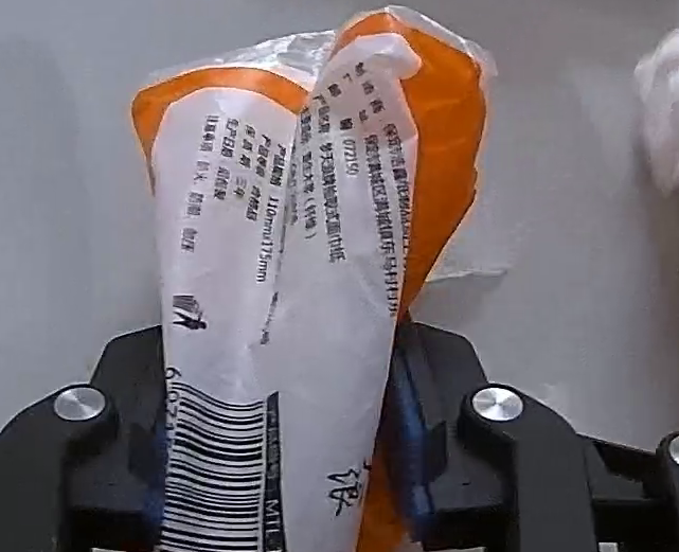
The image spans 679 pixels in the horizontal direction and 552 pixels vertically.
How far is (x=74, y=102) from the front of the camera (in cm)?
14.7

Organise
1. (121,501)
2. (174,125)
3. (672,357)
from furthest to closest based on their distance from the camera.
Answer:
1. (672,357)
2. (174,125)
3. (121,501)

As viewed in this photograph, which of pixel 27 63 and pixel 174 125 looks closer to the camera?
pixel 174 125

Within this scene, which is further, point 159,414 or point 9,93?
point 9,93

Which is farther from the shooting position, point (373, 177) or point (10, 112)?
point (10, 112)

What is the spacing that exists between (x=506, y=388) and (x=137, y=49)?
4.75 inches

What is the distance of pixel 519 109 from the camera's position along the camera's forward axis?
134 millimetres

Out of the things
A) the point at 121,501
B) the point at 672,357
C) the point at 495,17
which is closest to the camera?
the point at 121,501

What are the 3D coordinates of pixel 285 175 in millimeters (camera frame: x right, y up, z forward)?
(-7, 14, 87)

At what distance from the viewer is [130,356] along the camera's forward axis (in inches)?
3.61

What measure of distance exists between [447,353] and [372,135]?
0.113ft

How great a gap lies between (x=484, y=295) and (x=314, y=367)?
5.1 centimetres

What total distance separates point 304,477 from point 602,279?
0.072 m

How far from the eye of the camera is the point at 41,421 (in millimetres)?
74

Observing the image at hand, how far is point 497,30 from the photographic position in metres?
0.141

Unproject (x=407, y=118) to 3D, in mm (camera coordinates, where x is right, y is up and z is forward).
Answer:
(10, 22, 88)

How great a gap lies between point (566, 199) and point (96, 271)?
3.89 inches

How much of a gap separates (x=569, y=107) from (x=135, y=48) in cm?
10.6

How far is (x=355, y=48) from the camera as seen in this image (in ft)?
0.285

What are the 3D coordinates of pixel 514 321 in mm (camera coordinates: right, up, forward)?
(33, -9, 121)

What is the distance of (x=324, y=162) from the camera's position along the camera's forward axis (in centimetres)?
8.6

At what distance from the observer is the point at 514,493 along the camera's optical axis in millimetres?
71

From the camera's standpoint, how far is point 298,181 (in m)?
0.087
